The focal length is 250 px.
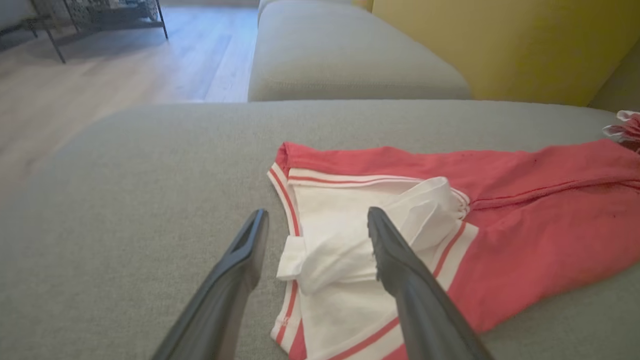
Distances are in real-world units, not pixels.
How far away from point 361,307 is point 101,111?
137.6cm

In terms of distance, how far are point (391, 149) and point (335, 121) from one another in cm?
11.6

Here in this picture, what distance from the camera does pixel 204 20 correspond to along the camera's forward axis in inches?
95.87

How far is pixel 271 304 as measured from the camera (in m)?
0.161

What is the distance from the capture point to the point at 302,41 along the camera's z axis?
70.5 centimetres

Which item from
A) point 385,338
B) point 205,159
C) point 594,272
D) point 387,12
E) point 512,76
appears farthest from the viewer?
point 387,12

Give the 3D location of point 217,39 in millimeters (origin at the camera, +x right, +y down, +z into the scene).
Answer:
(-796, -1090, 1978)

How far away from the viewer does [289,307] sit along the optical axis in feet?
0.519

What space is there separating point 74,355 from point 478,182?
322 mm

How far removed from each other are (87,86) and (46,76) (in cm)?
32.4

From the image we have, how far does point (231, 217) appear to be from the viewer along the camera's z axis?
20.9 centimetres

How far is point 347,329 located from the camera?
0.144 metres

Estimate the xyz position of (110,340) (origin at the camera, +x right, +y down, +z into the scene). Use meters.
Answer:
(-0.127, 0.097, 0.140)

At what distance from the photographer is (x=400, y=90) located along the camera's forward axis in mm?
600

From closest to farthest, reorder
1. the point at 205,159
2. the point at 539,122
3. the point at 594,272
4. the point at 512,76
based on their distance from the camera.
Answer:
1. the point at 594,272
2. the point at 205,159
3. the point at 539,122
4. the point at 512,76

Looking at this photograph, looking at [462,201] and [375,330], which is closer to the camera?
[375,330]

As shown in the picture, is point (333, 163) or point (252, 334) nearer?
point (252, 334)

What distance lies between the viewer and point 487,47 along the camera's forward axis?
2.115ft

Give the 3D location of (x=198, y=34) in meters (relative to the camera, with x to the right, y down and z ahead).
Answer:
(-0.986, -1.186, 2.066)

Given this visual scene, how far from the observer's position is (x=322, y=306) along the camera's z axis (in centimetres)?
15.2

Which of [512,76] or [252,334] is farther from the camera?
[512,76]

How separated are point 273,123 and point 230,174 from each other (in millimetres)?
111

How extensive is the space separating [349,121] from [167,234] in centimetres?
25.0
